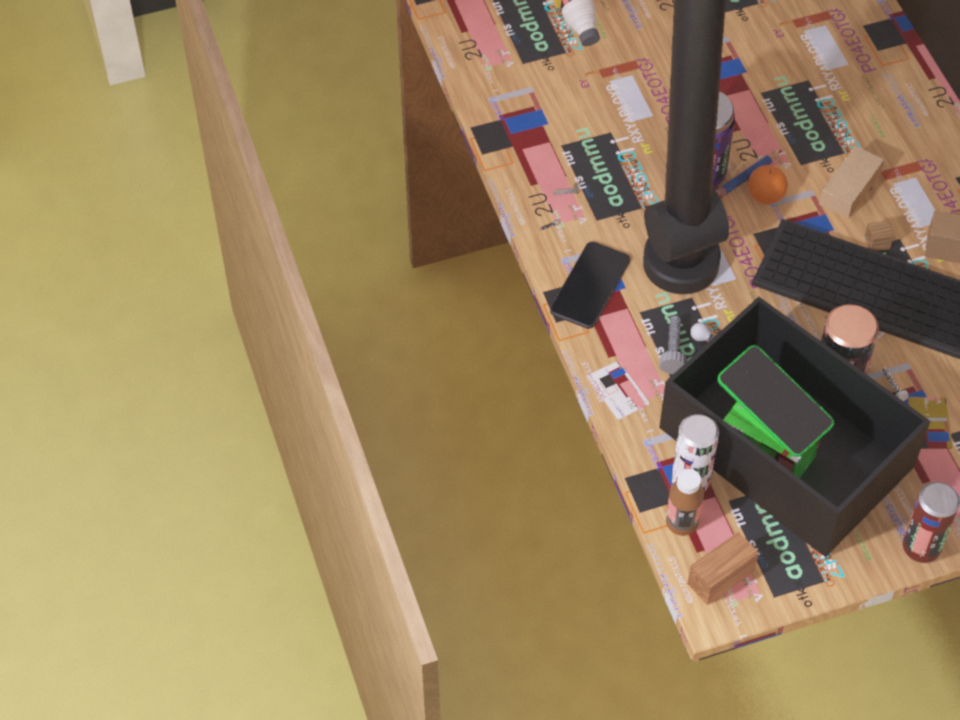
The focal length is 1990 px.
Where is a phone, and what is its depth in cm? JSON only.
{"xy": [590, 285], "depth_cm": 294.9}
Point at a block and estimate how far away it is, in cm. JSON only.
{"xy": [722, 568], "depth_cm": 263.4}
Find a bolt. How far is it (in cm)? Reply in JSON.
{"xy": [673, 353], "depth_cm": 284.5}
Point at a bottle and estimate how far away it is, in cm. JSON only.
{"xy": [581, 19], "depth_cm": 298.3}
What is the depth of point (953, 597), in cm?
351.8
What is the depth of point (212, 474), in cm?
366.4
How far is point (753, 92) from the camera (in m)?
3.172
